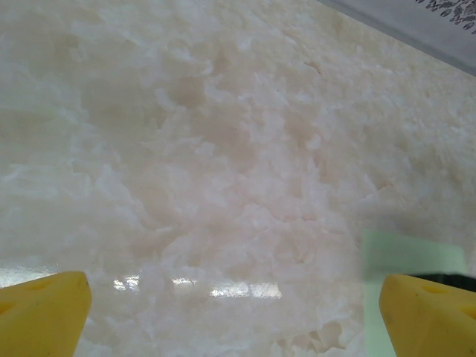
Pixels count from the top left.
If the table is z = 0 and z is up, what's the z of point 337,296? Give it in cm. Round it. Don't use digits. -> Zero centimetres.
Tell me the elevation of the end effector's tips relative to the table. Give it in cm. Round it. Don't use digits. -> Sixteen centimetres.
